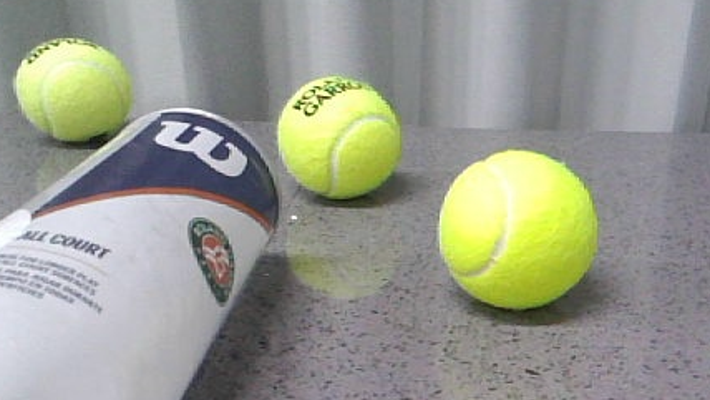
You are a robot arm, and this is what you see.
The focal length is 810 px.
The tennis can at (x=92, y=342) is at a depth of twenty centimetres.
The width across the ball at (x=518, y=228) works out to seven centimetres.
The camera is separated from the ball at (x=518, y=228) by thirty-two centimetres.
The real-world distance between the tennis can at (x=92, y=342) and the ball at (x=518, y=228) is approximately sixteen centimetres.
